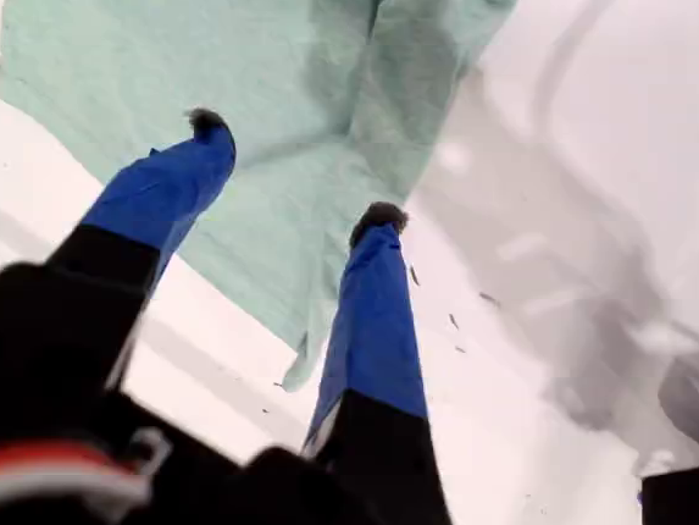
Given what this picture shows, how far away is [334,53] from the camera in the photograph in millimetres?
253

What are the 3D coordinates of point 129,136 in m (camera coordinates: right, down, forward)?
(-0.120, -0.069, 0.329)

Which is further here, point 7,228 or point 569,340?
point 7,228

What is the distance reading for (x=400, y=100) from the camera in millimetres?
248

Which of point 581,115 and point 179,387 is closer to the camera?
point 581,115

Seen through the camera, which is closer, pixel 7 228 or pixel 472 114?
pixel 472 114

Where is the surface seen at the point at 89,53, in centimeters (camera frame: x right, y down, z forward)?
(-13.5, -10.9, 31.3)

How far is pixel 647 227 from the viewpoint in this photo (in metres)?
0.236

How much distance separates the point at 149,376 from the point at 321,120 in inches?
9.87

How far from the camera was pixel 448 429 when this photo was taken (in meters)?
0.326

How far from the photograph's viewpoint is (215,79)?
28.4 centimetres

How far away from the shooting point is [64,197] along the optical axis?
0.383m

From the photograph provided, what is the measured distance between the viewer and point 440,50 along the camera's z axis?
23.2cm

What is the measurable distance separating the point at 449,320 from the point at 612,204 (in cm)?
9.5

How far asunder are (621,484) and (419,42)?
22.9cm

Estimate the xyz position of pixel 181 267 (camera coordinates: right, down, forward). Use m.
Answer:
(-0.102, 0.003, 0.362)

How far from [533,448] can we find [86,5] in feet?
1.038

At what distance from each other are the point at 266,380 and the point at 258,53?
0.199 meters

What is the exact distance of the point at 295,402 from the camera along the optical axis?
372 millimetres

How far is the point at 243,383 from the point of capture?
38.6 centimetres

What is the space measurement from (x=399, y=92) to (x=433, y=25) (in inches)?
1.18
